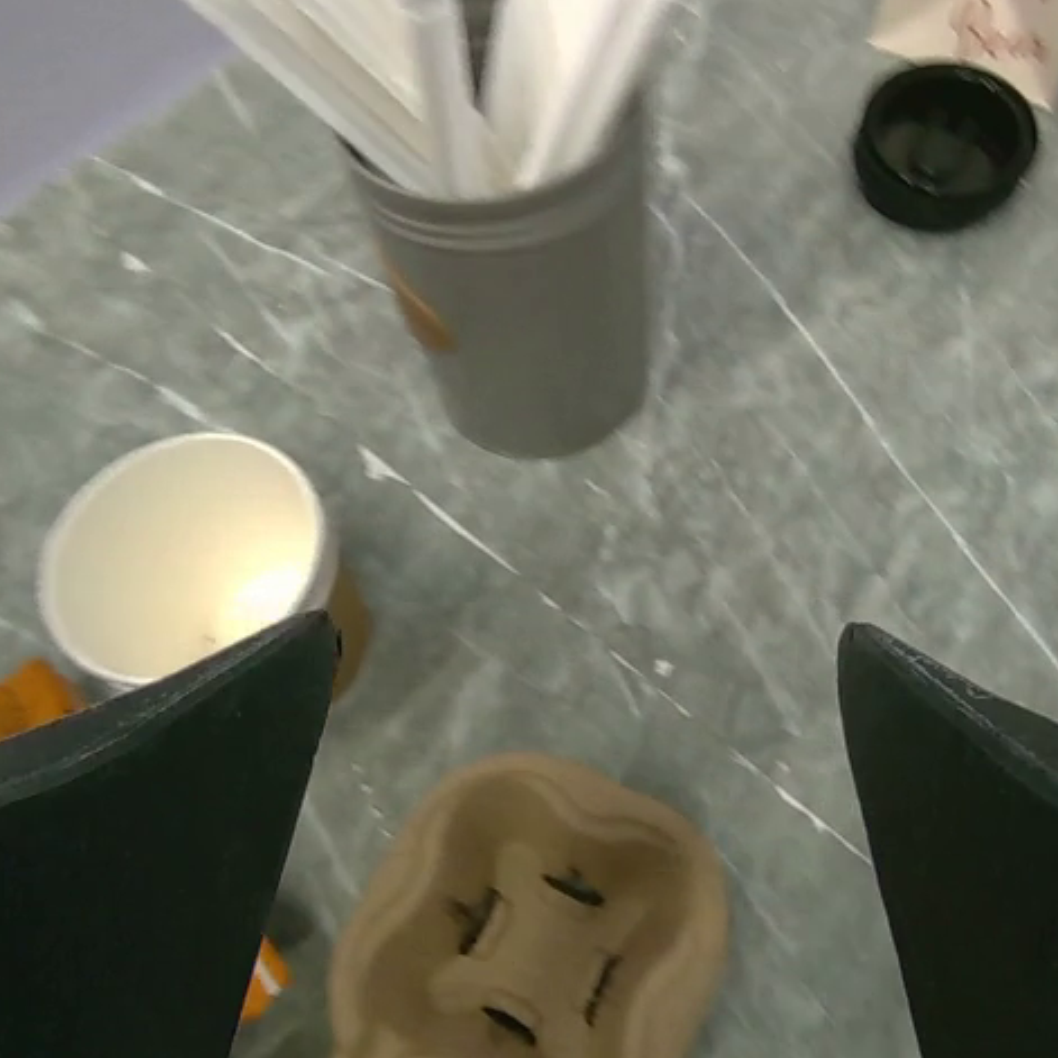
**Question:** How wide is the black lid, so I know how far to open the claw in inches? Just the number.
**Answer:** 3.2

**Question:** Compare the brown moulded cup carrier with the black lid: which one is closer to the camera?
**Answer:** brown moulded cup carrier

